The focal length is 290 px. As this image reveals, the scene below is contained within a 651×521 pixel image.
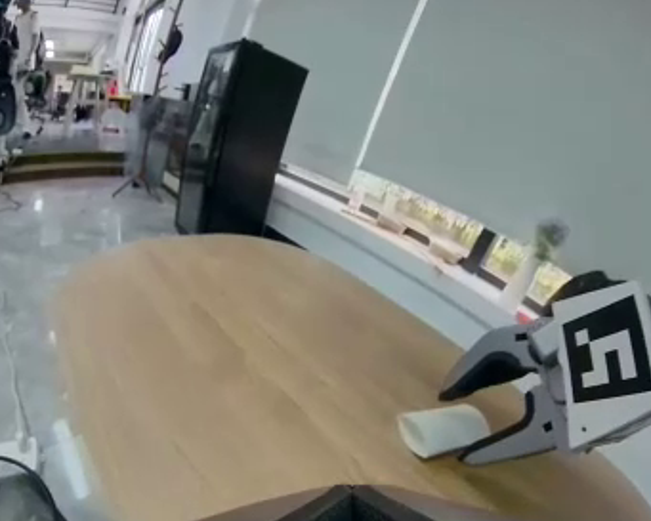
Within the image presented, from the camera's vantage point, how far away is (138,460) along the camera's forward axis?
148 mm

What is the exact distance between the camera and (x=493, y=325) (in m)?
1.046

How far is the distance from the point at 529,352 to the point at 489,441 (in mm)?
82

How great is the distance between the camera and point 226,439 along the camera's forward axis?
7.30 inches

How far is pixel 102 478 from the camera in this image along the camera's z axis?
0.418 feet

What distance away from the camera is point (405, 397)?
290mm

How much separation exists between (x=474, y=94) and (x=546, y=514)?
1599mm

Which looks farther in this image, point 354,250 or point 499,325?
point 354,250

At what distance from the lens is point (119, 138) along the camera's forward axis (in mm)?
2859

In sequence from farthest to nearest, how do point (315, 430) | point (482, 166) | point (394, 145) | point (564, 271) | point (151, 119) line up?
point (151, 119)
point (394, 145)
point (482, 166)
point (564, 271)
point (315, 430)

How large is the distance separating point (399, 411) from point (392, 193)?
1.486 meters

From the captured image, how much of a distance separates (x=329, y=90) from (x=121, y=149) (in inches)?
97.02

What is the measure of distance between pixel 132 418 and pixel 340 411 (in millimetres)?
183

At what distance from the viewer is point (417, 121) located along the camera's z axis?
147.4cm

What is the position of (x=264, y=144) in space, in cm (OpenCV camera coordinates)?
(-31.1, -60.6, 150.6)

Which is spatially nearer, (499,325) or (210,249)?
(210,249)

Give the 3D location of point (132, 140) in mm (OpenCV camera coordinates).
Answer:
(-1735, -1181, 2440)

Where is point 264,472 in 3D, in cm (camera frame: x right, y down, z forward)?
(-4.7, 15.0, 16.9)

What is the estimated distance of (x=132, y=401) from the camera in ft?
0.628

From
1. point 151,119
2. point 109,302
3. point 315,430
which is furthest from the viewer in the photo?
point 151,119

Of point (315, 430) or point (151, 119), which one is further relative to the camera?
point (151, 119)

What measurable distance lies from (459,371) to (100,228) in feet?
6.390

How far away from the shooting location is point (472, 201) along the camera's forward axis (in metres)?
1.300
